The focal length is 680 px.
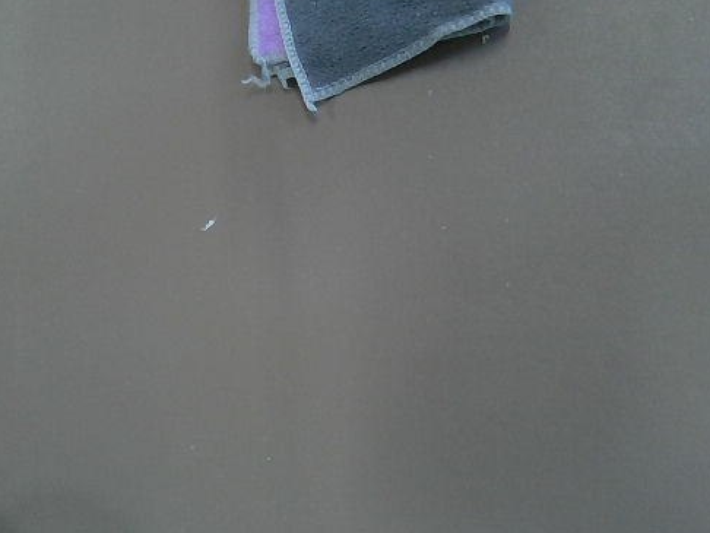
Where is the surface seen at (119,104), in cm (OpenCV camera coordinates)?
(-13.3, -9.2, 38.3)

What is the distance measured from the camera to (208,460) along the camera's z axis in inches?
13.80

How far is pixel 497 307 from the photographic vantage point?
0.312 m

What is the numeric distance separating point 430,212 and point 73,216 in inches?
8.14

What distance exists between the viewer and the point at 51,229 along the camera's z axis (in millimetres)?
391

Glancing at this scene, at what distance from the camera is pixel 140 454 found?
363mm

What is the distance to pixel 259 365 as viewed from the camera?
1.135ft

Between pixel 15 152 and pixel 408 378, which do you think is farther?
pixel 15 152

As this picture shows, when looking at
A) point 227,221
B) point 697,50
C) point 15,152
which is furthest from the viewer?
point 15,152

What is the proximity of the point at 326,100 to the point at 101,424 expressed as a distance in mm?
215

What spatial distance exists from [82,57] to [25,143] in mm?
62

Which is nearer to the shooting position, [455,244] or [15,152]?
[455,244]

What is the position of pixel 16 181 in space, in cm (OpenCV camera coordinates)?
(-20.1, -5.0, 40.1)

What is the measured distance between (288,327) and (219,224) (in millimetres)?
68

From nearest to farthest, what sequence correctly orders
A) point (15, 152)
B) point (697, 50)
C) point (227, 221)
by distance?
point (697, 50) < point (227, 221) < point (15, 152)

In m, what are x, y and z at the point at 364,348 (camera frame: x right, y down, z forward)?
(0.005, 0.040, 0.330)

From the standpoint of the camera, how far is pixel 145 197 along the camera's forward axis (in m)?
0.373

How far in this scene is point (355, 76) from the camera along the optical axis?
13.27 inches

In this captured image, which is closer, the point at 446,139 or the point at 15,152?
the point at 446,139

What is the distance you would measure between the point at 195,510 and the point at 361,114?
22.2 cm

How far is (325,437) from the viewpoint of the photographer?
1.091ft

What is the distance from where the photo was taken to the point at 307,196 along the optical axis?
1.130 feet

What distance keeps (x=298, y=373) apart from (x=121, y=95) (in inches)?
7.38
